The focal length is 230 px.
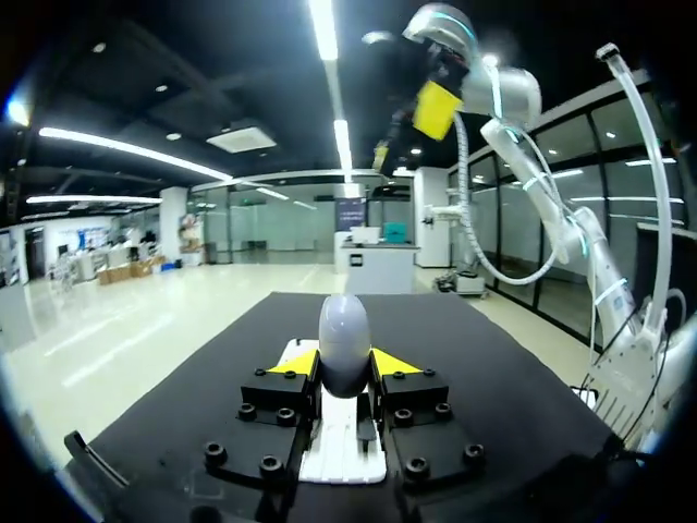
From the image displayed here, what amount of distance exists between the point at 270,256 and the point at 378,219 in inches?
102.22

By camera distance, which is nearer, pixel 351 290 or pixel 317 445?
pixel 317 445

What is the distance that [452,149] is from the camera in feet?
12.161

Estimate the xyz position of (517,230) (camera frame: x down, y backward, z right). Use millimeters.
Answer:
(-507, -2683, 2424)

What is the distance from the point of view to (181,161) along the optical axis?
10.184 ft

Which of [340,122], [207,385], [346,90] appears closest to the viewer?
[207,385]

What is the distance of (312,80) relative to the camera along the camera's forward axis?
193.6 centimetres

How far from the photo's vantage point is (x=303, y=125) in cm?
304.9

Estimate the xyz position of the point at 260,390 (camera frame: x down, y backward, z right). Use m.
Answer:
(0.043, -0.066, -0.031)

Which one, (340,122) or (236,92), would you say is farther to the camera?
(340,122)

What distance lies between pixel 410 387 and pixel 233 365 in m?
0.383

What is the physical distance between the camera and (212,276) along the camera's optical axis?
410.1 cm

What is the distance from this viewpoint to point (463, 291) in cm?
292.5

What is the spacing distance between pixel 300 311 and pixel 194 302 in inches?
107.83

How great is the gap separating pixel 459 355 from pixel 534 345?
1907mm

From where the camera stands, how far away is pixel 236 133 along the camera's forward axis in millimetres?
2642

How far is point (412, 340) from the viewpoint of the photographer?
0.464m

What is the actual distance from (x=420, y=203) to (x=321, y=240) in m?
2.326

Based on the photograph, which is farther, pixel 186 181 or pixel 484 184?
pixel 186 181

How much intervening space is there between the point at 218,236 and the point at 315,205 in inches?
103.16

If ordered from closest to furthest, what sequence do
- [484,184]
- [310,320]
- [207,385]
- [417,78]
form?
[207,385], [310,320], [417,78], [484,184]

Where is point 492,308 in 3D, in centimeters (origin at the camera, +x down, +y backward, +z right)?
(56.7, -254.1, 183.3)

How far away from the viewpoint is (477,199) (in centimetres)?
373.1
